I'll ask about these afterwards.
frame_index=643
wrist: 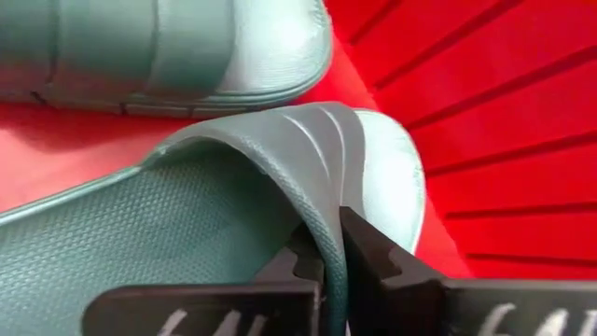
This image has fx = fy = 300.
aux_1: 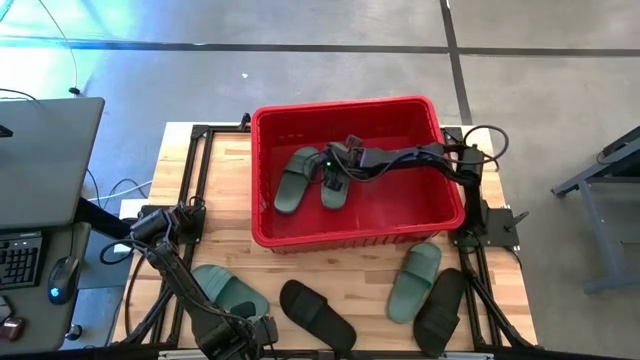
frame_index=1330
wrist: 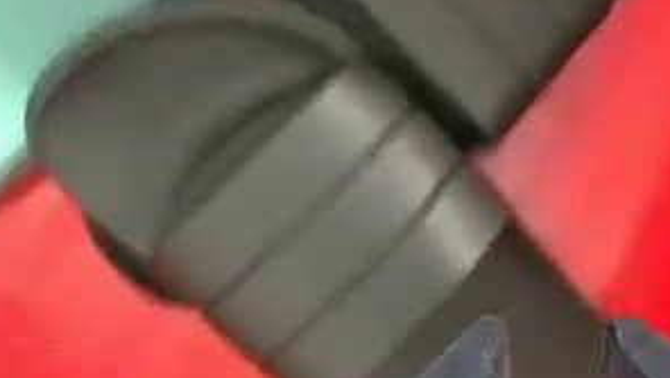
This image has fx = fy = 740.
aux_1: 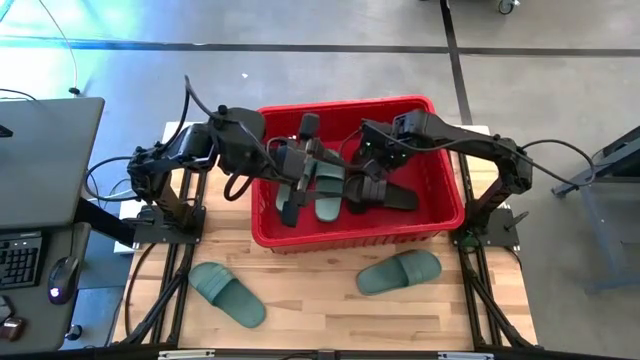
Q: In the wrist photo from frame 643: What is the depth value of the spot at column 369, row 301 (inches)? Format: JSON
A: {"value_in": 2.6}
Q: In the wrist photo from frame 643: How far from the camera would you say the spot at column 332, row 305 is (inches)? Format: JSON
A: {"value_in": 2.9}
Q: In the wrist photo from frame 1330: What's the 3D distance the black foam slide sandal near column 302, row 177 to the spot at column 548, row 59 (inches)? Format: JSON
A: {"value_in": 3.9}
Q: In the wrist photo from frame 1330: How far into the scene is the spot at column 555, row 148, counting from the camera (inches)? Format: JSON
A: {"value_in": 11.8}
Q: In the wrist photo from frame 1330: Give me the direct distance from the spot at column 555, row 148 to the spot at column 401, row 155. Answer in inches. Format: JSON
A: {"value_in": 3.9}
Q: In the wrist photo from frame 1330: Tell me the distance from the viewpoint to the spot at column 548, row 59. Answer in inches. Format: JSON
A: {"value_in": 10.1}
